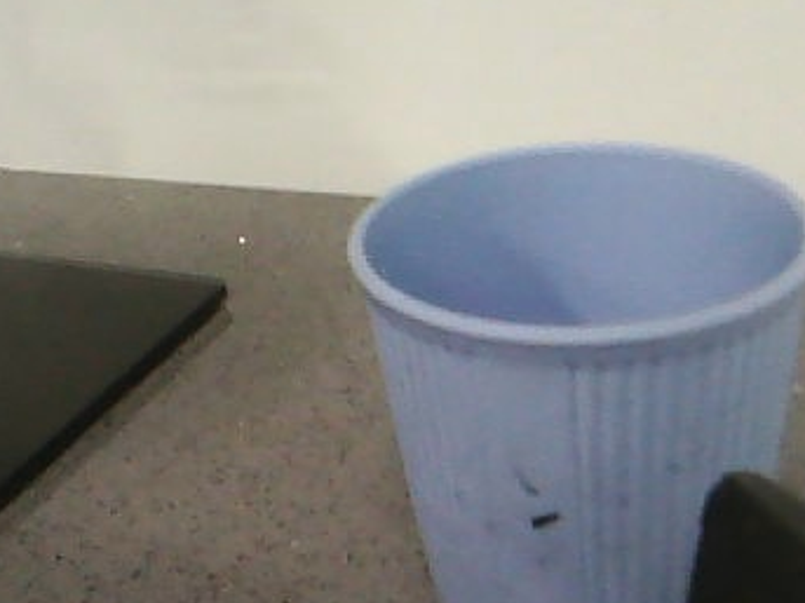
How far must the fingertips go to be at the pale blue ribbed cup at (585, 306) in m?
0.149 metres
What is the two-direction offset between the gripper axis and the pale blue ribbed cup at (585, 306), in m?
right 0.064 metres / down 0.029 metres
